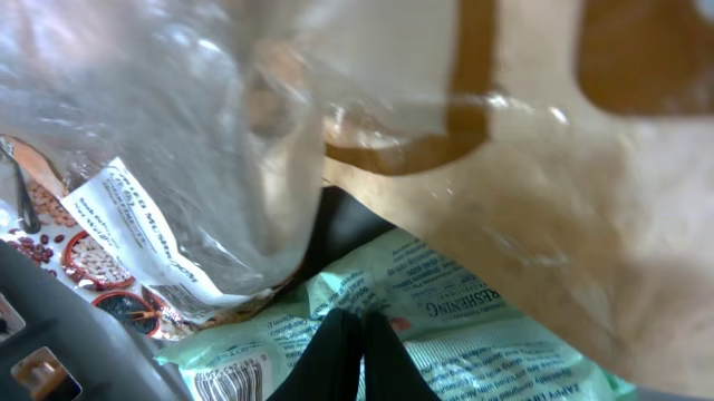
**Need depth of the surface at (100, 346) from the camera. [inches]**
Approximately 6.1 inches

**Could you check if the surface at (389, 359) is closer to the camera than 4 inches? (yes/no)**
Yes

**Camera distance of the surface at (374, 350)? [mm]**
Approximately 72 millimeters

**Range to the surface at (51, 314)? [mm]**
Approximately 147 millimeters

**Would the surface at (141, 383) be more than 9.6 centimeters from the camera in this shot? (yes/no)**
Yes

